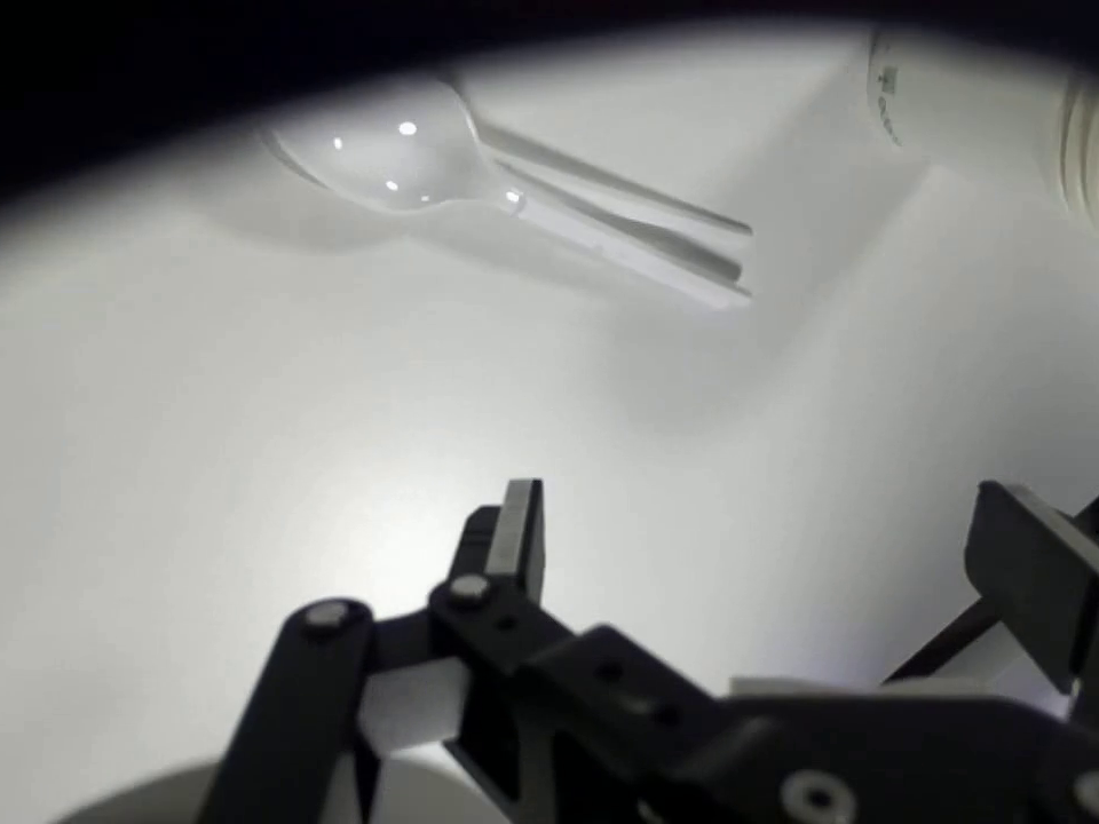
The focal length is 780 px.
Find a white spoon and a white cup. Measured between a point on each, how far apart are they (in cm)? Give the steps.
White spoon: pixel (388, 147), depth ≈ 22.1 cm
White cup: pixel (1004, 116), depth ≈ 20.2 cm
Offset across the image ≈ 16.4 cm
Depth offset = 22.1 − 20.2 = 1.9 cm
Straight-line distance = √(offset across the image² + depth offset²) = √(16.4² + 1.9²) = 16.5 cm
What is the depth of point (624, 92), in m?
0.238
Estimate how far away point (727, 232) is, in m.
0.273
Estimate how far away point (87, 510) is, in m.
0.234
